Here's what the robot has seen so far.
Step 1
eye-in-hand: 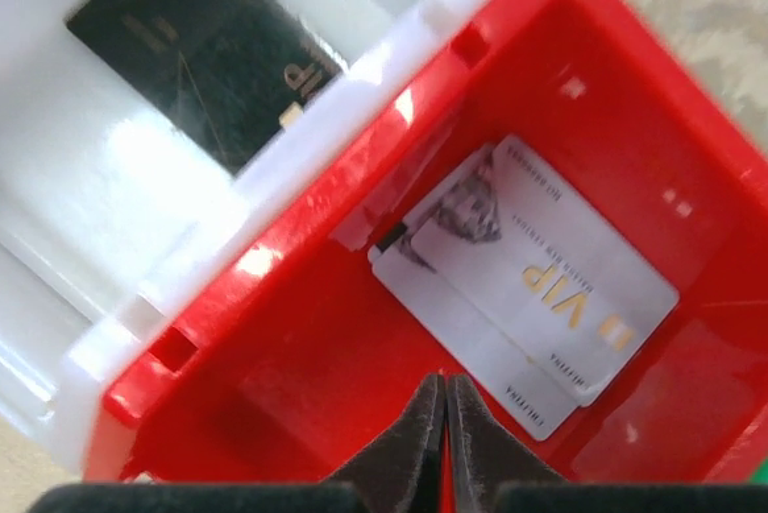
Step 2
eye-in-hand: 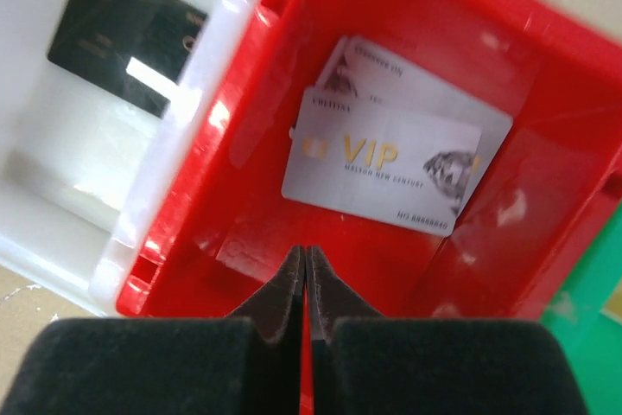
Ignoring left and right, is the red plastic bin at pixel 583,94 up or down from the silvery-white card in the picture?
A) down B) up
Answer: B
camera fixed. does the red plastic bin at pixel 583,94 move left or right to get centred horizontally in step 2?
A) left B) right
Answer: A
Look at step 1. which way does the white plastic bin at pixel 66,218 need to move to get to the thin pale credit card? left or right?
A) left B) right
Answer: B
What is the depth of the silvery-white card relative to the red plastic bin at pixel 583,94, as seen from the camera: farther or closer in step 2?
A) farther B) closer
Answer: A
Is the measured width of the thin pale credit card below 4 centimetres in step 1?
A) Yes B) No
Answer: B
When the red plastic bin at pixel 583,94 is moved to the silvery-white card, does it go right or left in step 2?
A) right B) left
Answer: B
